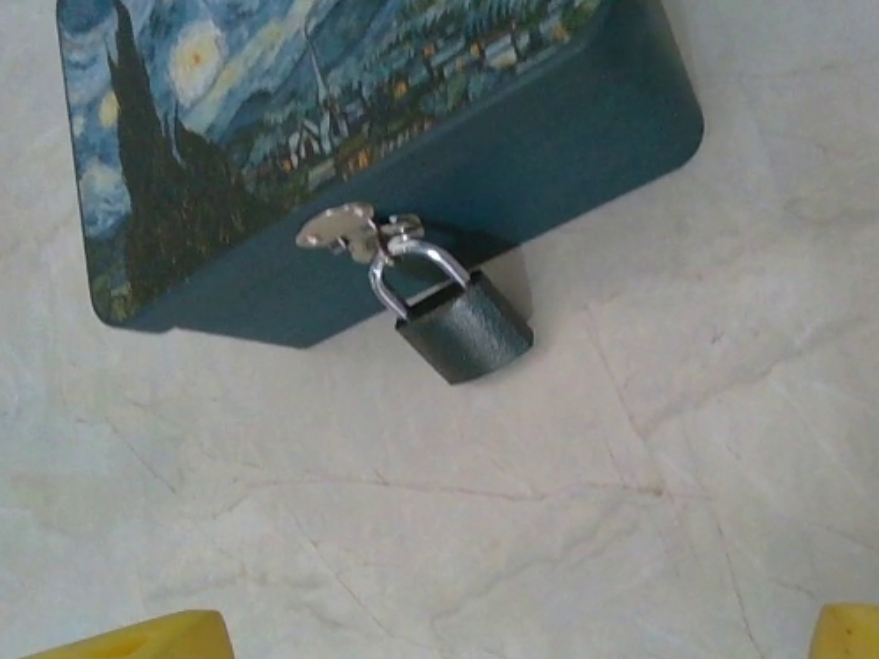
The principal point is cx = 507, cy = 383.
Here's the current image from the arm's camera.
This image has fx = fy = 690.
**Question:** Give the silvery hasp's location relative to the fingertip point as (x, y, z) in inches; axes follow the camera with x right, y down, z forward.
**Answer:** [-1.7, -2.9, 3.2]

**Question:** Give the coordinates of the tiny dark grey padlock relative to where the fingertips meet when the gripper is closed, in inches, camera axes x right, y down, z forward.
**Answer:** [-0.5, -2.0, 4.3]

